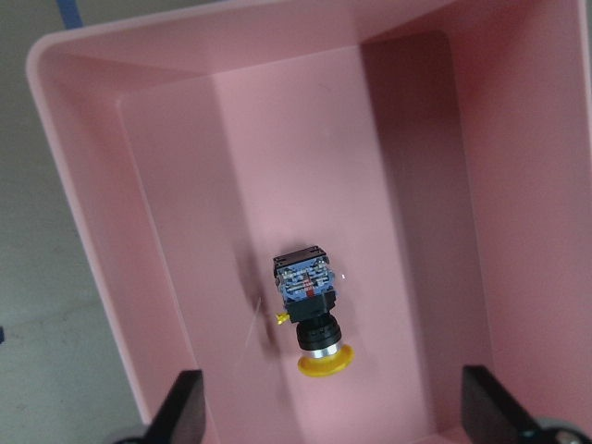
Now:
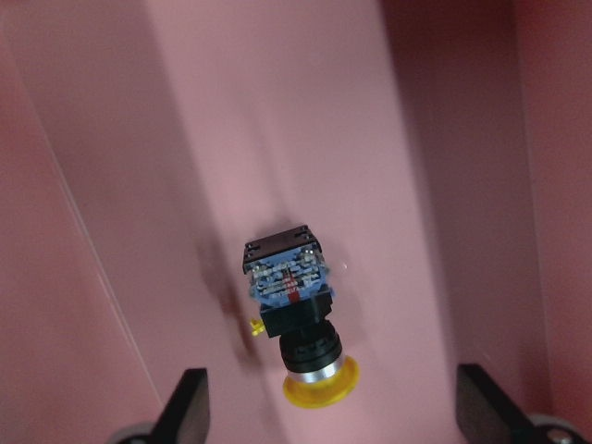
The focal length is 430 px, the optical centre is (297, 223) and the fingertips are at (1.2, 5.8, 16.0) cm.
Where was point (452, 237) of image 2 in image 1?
[420, 257]
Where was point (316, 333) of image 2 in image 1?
[324, 321]
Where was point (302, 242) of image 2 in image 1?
[317, 255]
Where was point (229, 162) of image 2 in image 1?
[265, 200]
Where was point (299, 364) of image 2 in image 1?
[311, 344]
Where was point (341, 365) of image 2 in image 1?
[341, 347]
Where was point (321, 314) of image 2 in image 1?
[328, 307]
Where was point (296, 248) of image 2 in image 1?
[312, 258]
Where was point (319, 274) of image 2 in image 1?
[328, 277]
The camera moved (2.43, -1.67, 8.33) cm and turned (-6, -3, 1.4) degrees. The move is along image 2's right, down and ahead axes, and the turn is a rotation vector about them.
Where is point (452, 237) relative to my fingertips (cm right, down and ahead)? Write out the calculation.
Same point in image 1: (420, 257)
Lens distortion: small
With the camera's turn undone = (420, 257) rotated by (6, 3, -1.4) degrees = (445, 209)
Parallax in y = 209 - 237 = -28 px
Pixels from centre = 209 - 223 = -14 px
Depth = (focal length * move down - pixels from centre * move ahead) / parallax = (430 * (-1.67) - (-14) * 8.33) / (-28) = (-718.1 - (-116.62)) / (-28) = -601.48 / (-28) = 21.5 cm
Right of the camera = (x - centre x) * depth / focal length = (452 - 297) * 21.5 / 430 = 7.8 cm
Down from the camera = (y - centre y) * depth / focal length = (237 - 223) * 21.5 / 430 = 0.7 cm
Offset = (right, down, depth) - fingertips = (7.8, 0.7, 21.5) - (1.2, 5.8, 16.0) = (6.6, -5.1, 5.5) cm
Between the fingers? no
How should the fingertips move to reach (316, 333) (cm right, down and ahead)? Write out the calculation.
Same point in image 1: (324, 321)
Lens distortion: small
With the camera's turn undone = (324, 321) rotated by (6, 3, -1.4) degrees = (348, 274)
Parallax in y = 274 - 333 = -59 px
Pixels from centre = 274 - 223 = 51 px
Depth = (focal length * move down - pixels from centre * move ahead) / parallax = (430 * (-1.67) - 51 * 8.33) / (-59) = (-718.1 - 424.83) / (-59) = -1142.93 / (-59) = 19.4 cm
Right of the camera = (x - centre x) * depth / focal length = (316 - 297) * 19.4 / 430 = 0.9 cm
Down from the camera = (y - centre y) * depth / focal length = (333 - 223) * 19.4 / 430 = 5.0 cm
Offset = (right, down, depth) - fingertips = (0.9, 5.0, 19.4) - (1.2, 5.8, 16.0) = (-0.3, -0.8, 3.4) cm
Between the fingers? no
